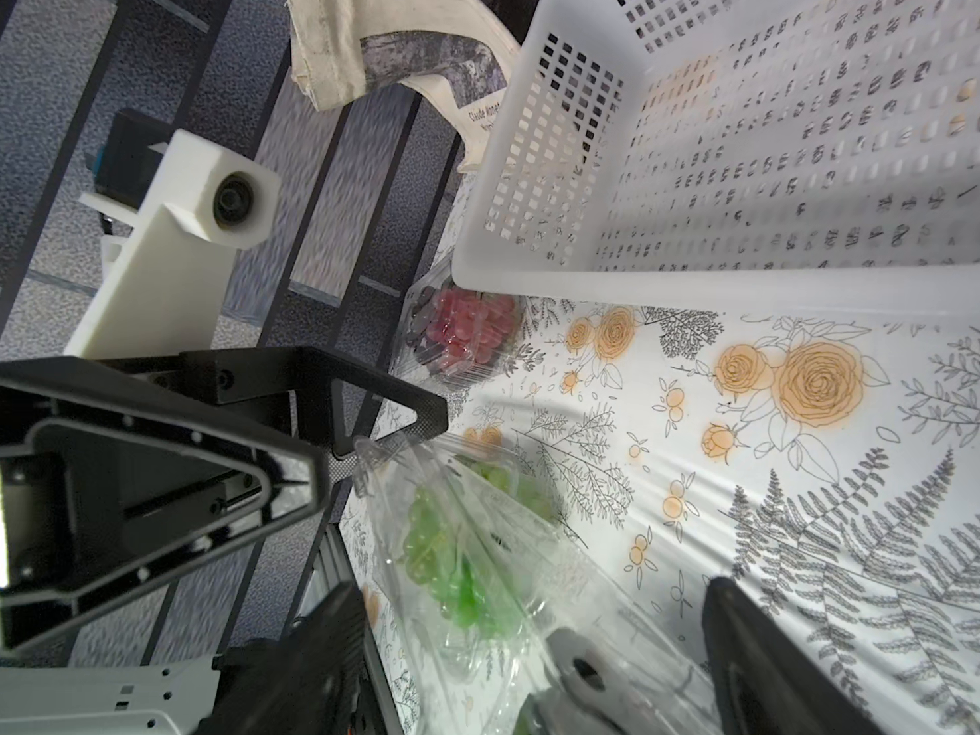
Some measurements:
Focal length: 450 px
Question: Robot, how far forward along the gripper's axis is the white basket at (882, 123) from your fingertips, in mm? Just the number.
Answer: 185

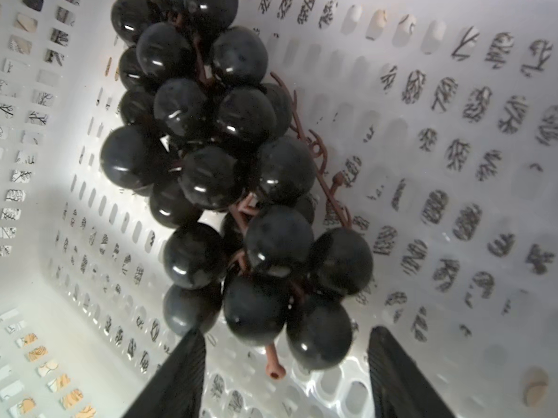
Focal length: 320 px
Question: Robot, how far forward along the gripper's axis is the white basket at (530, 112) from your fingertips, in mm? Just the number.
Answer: 32

